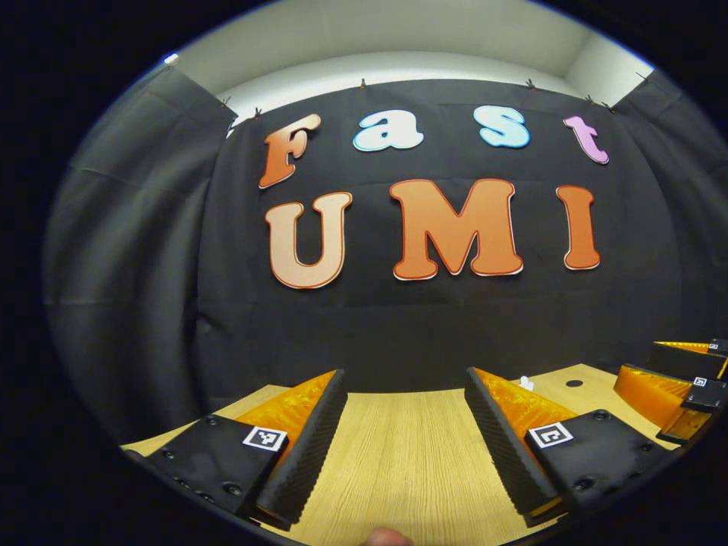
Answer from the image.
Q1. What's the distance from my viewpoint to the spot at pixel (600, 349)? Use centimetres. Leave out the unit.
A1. 27.9

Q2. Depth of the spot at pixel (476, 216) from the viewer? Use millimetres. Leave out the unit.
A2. 375

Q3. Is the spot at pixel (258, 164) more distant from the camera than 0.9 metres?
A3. Nope.

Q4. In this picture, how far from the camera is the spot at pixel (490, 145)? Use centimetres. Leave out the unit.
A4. 37.1

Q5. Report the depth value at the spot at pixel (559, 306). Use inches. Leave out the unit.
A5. 12.7

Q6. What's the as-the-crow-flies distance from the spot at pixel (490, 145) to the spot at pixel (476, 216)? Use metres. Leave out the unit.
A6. 0.184

